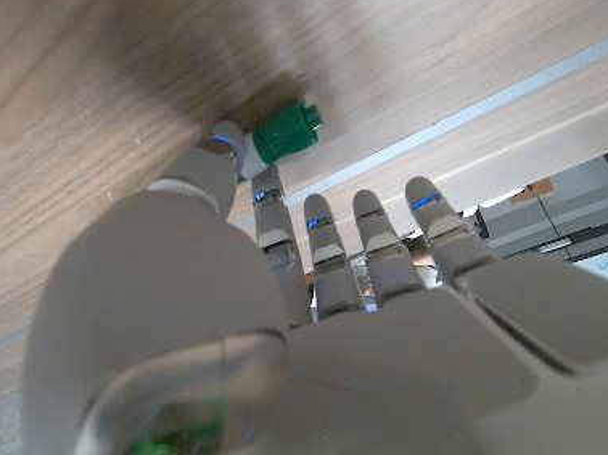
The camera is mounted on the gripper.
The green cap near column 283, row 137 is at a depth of 14.4 cm.
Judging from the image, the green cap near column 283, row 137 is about 2.7 cm long.
